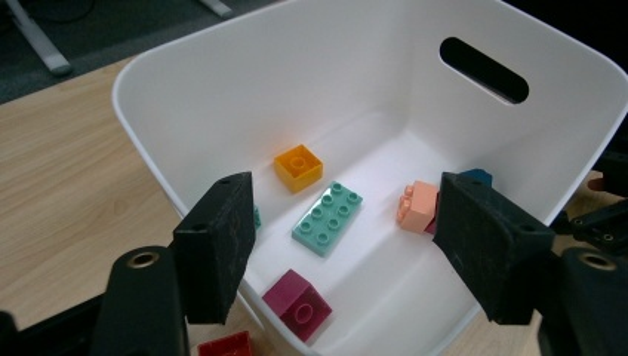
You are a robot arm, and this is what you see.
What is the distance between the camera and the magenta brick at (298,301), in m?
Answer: 0.208 m
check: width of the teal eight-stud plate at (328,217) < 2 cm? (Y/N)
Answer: N
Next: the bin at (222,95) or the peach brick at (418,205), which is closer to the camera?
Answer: the bin
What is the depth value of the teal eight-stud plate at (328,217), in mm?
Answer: 263 mm
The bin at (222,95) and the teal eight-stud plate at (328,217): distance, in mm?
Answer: 124 mm
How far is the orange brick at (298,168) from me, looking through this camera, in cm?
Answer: 27.8 cm
